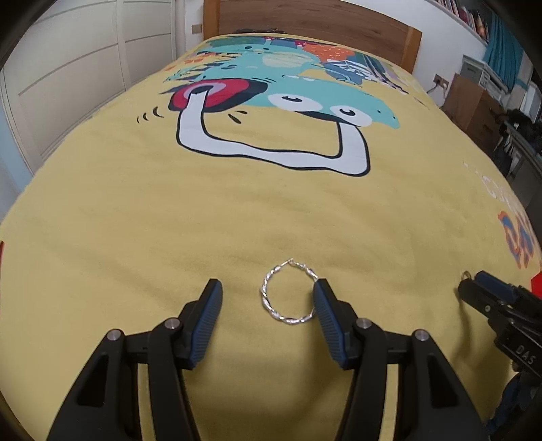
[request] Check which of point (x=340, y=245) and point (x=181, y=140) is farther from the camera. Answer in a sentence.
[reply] Between point (x=340, y=245) and point (x=181, y=140), the greater distance from the camera belongs to point (x=181, y=140).
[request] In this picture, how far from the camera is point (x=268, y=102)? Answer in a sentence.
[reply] Measured from the camera, point (x=268, y=102) is 10.6 inches away.
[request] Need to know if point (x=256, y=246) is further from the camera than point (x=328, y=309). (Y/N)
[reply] Y
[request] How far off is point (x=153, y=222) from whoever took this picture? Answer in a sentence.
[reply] The z-distance from the camera to point (x=153, y=222) is 5.8 inches.
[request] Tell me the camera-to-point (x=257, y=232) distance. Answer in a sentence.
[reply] The camera is separated from point (x=257, y=232) by 5.7 inches.
